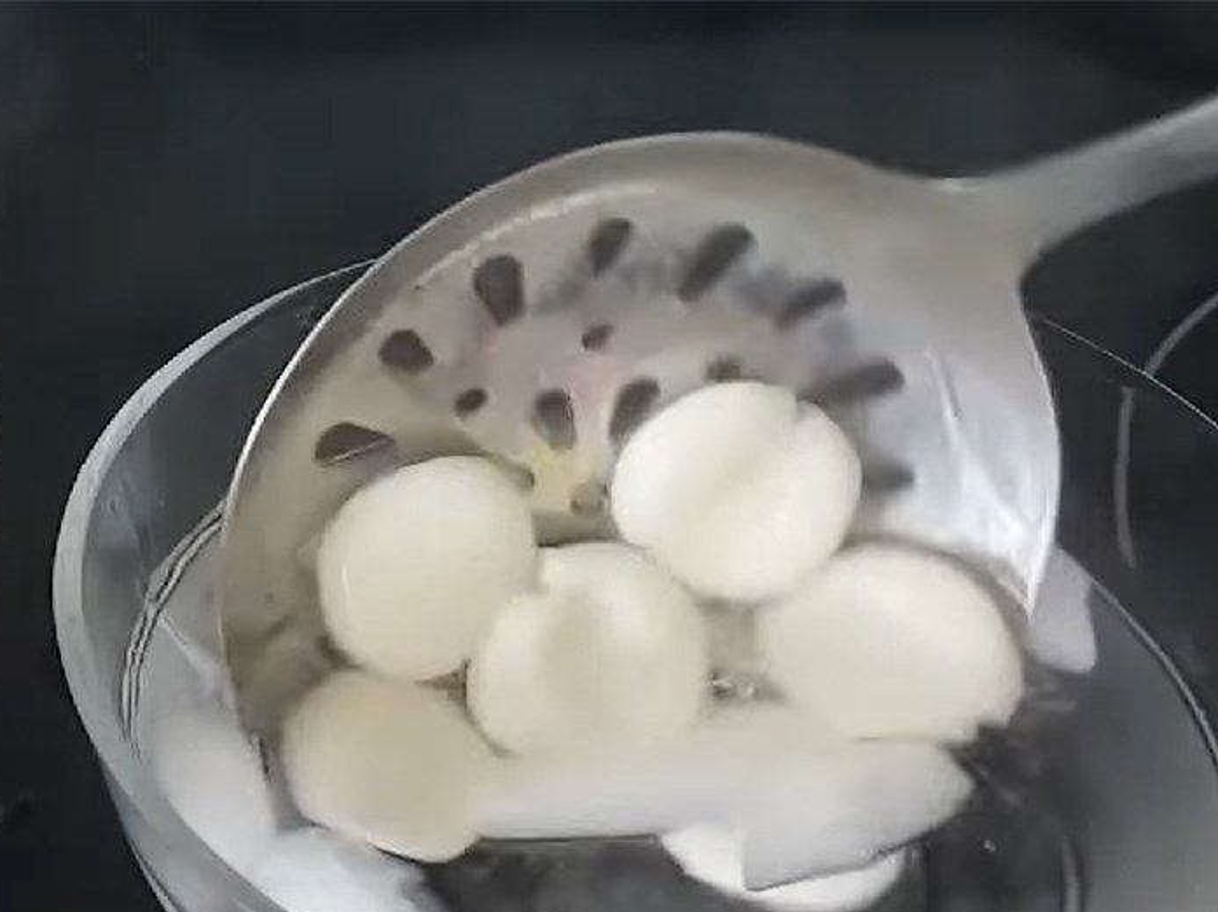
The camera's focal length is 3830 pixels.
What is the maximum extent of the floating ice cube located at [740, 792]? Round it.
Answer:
0.06 meters
